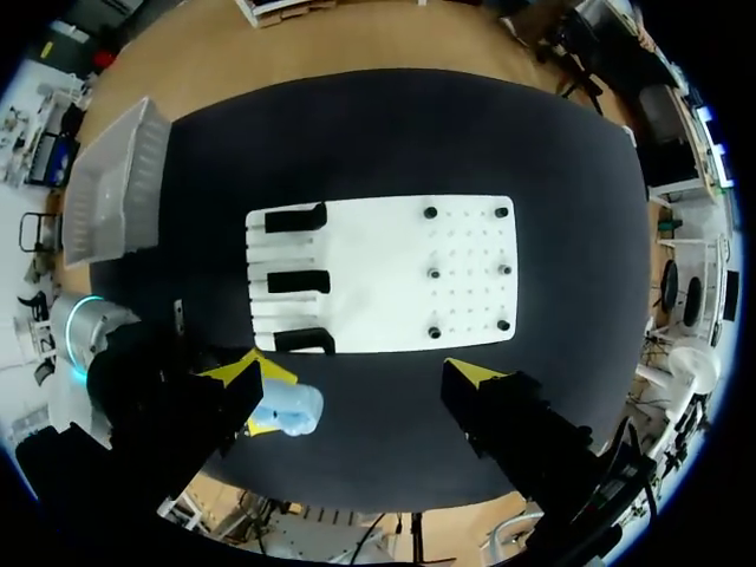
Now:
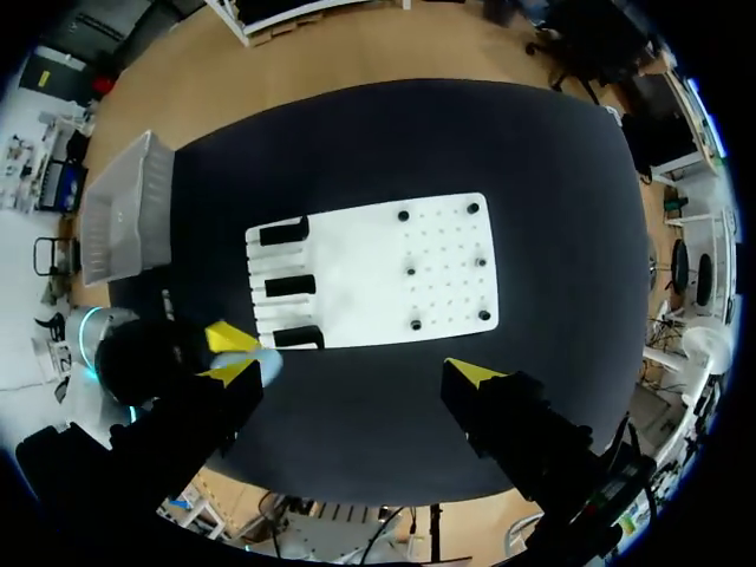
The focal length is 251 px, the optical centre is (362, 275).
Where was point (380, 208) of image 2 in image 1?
[406, 202]
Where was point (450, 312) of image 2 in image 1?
[470, 320]
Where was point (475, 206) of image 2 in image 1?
[504, 210]
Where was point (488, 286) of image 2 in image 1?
[509, 295]
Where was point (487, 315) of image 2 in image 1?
[506, 326]
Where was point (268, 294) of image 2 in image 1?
[271, 290]
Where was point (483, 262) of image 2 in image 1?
[507, 270]
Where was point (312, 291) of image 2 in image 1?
[325, 289]
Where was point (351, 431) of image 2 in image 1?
[353, 439]
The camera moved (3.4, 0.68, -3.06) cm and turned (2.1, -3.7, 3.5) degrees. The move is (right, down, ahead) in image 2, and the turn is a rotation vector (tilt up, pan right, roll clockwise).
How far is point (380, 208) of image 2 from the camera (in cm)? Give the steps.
In image 1: (406, 202)
Lens distortion: small
Without the rotation = (406, 202) rotated by (-2.1, 3.7, -3.5) degrees = (418, 208)
Shift in x = 418 − 380 = 38 px
Pixels from centre = 418 − 362 = 56 px
Depth = (focal length × move right − pixels from centre × move ahead) ÷ shift = (251 × 3.4 − 56 × (-3.06)) ÷ 38 = (853.4 − (-171.36)) ÷ 38 = 1024.76 ÷ 38 = 27.0 cm
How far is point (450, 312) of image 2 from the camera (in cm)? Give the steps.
In image 1: (470, 320)
Lens distortion: too large to triangulate
Depth by eye ≈ 26.7 cm
